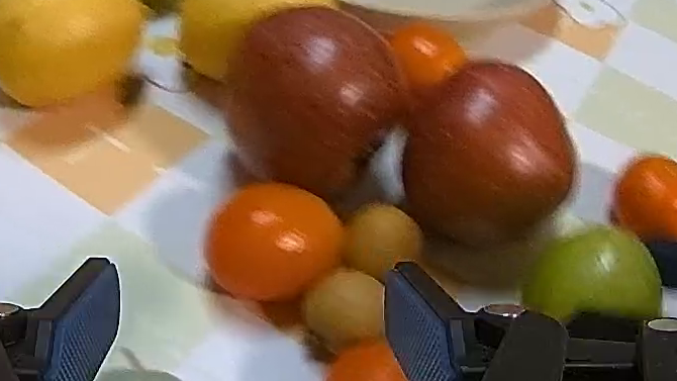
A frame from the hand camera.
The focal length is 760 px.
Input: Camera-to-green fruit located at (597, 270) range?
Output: 19.2 centimeters
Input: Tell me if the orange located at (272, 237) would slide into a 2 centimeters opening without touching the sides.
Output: Nope
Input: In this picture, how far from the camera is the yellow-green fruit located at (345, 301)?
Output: 21.5 centimeters
